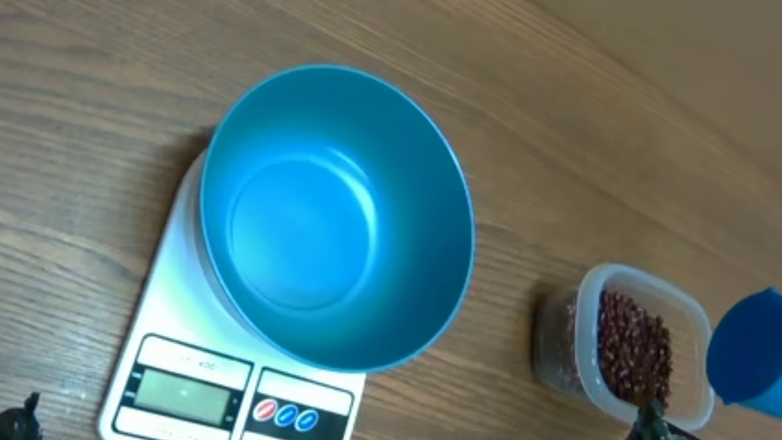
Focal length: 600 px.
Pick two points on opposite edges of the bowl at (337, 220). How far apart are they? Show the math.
Real span ≈ 16.6 cm
Edges: (337, 65), (337, 370)
Span in pixels = 370 - 65 = 305 px
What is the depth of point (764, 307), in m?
0.435
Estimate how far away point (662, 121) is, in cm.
68.5
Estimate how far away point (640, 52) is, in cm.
64.8
